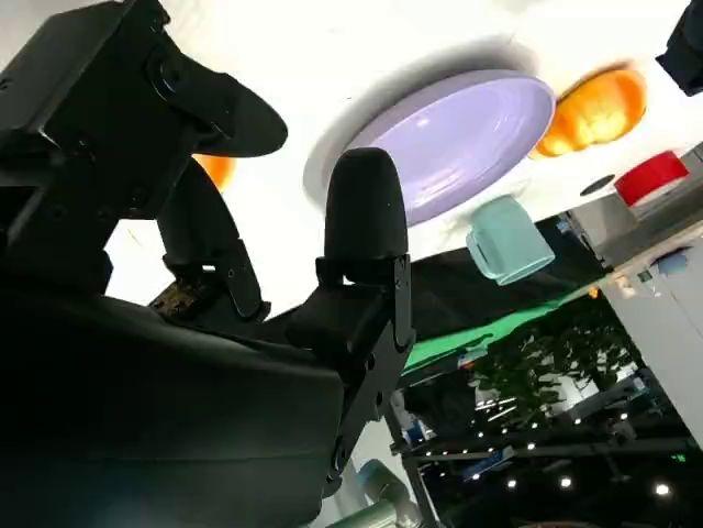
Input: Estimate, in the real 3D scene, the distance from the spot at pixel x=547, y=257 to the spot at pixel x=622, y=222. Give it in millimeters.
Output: 1766 millimeters.
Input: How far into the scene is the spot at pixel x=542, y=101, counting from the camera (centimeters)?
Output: 31 centimeters.
